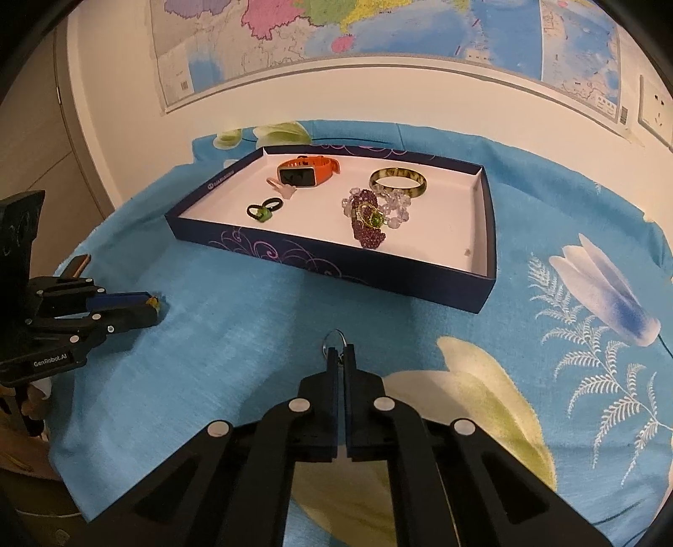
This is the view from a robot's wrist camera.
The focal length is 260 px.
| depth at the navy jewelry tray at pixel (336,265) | 166 mm |
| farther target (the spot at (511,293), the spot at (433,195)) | the spot at (433,195) |
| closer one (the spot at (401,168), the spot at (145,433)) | the spot at (145,433) |
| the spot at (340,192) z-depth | 253 mm |
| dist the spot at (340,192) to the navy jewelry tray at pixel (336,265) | 121 mm |
